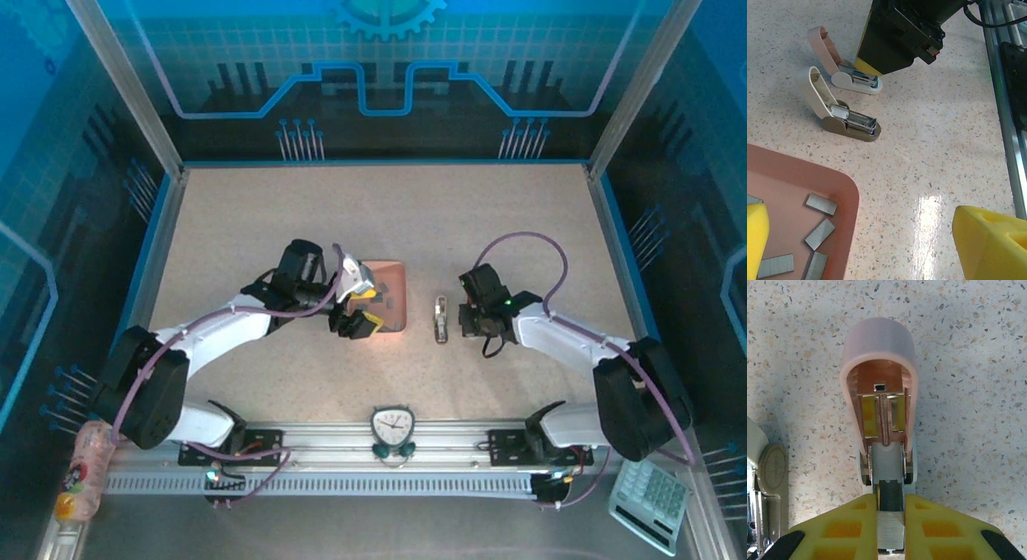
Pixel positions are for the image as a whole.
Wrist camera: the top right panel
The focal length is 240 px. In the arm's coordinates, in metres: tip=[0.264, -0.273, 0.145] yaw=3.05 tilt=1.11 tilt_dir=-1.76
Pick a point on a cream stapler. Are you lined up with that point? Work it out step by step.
Cream stapler: pixel (838, 107)
Where the gripper would land if lowered vertically: (829, 263)
Gap right in the picture: about -0.004 m
Gap up in the picture: about 0.147 m
Picture right, in the arm's axes = (cos(yaw), sin(yaw)) = (cos(3.05), sin(3.05)) = (-0.996, 0.091)
Picture up, in the arm's axes = (-sin(yaw), cos(yaw)) = (-0.091, -0.996)
Move = gap right * picture right + gap up * picture up = -0.004 * (-0.996, 0.091) + 0.147 * (-0.091, -0.996) = (-0.009, -0.147) m
Goal = tip + move = (0.264, -0.273) + (-0.009, -0.147) = (0.255, -0.420) m
Distance to move = sqrt((-0.009)^2 + (-0.147)^2) = 0.147 m
Lined up (within 0.02 m)? 0.147 >= 0.02, so no
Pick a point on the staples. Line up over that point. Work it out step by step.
Staples: pixel (820, 203)
Where the gripper would land if lowered vertically: (829, 263)
Gap right in the picture: about -0.011 m
Gap up in the picture: about 0.048 m
Picture right, in the arm's axes = (cos(yaw), sin(yaw)) = (cos(3.05), sin(3.05)) = (-0.996, 0.091)
Picture up, in the arm's axes = (-sin(yaw), cos(yaw)) = (-0.091, -0.996)
Move = gap right * picture right + gap up * picture up = -0.011 * (-0.996, 0.091) + 0.048 * (-0.091, -0.996) = (0.007, -0.049) m
Goal = tip + move = (0.264, -0.273) + (0.007, -0.049) = (0.271, -0.322) m
Distance to move = sqrt(0.007^2 + (-0.049)^2) = 0.049 m
Lined up before moving (within 0.02 m)? 0.049 >= 0.02, so no
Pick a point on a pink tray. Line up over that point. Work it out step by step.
Pink tray: pixel (844, 189)
Where the gripper would land if lowered vertically: (829, 263)
Gap right in the picture: about 0.007 m
Gap up in the picture: about 0.056 m
Picture right, in the arm's axes = (cos(yaw), sin(yaw)) = (cos(3.05), sin(3.05)) = (-0.996, 0.091)
Picture up, in the arm's axes = (-sin(yaw), cos(yaw)) = (-0.091, -0.996)
Move = gap right * picture right + gap up * picture up = 0.007 * (-0.996, 0.091) + 0.056 * (-0.091, -0.996) = (-0.012, -0.055) m
Goal = tip + move = (0.264, -0.273) + (-0.012, -0.055) = (0.252, -0.328) m
Distance to move = sqrt((-0.012)^2 + (-0.055)^2) = 0.056 m
Lined up before moving (within 0.02 m)? 0.056 >= 0.02, so no
